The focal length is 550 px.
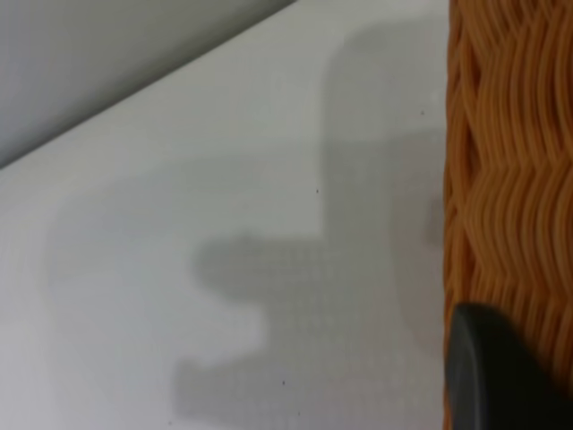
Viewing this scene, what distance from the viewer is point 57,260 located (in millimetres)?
285

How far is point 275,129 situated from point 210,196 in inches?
1.97

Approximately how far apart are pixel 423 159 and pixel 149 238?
15.0 cm

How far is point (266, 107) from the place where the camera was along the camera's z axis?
29.8 cm

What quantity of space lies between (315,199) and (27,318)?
6.21 inches

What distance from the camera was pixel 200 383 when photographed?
271 mm

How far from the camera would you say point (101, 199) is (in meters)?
0.29

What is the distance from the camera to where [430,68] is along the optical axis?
0.30 m

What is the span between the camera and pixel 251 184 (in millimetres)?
289

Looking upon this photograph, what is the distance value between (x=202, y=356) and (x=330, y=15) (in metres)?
0.20

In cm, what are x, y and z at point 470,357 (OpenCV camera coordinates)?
(3.4, 2.6, 10.6)

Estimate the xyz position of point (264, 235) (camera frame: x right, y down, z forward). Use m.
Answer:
(-0.015, 0.007, 0.284)

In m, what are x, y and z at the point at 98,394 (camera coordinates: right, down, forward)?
(-0.095, 0.085, 0.272)

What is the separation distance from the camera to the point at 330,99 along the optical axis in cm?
29.8

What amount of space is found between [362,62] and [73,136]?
16.2 centimetres

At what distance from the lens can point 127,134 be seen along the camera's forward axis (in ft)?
0.98

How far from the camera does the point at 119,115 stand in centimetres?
30.2

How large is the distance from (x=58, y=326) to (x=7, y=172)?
0.289 ft
